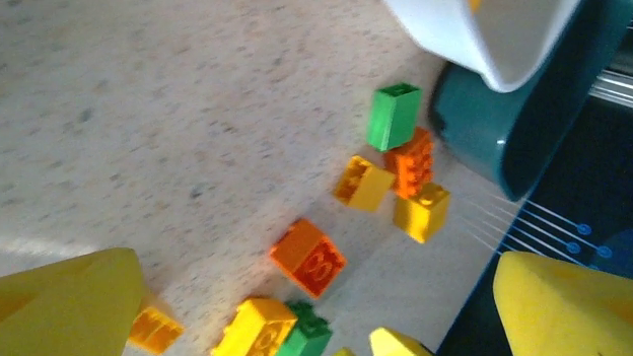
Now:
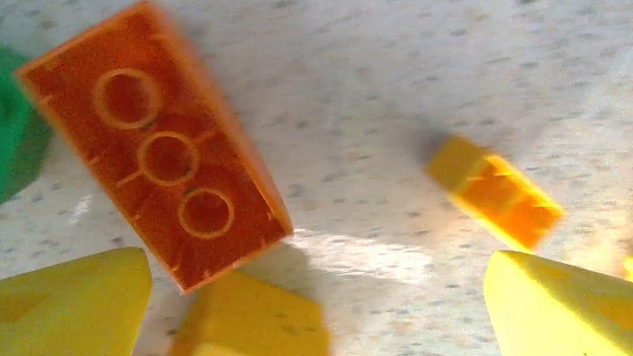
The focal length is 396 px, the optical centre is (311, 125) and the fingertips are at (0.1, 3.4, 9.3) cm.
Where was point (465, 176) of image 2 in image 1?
[128, 321]
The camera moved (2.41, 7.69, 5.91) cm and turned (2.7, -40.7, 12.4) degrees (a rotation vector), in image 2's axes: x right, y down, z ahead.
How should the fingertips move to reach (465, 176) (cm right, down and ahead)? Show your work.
In image 1: (128, 321)
Lens distortion: small
Corrected for the turn = (128, 321) rotated by (-2.7, 40.7, -12.4) degrees = (470, 344)
Parallax in y = 344 - 176 = 168 px
Pixels from centre = 344 - 125 = 219 px
Depth = (focal length * move down - pixels from centre * move ahead) / parallax = (396 * 7.69 - 219 * 5.91) / 168 = (3045.24 - 1294.29) / 168 = 1750.95 / 168 = 10.4 cm
Right of the camera = (x - centre x) * depth / focal length = (465 - 311) * 10.4 / 396 = 4.0 cm
Down from the camera = (y - centre y) * depth / focal length = (176 - 125) * 10.4 / 396 = 1.3 cm
Offset = (right, down, depth) - fingertips = (4.0, 1.3, 10.4) - (0.1, 3.4, 9.3) = (3.9, -2.1, 1.1) cm
Is that point where the fingertips would close? no
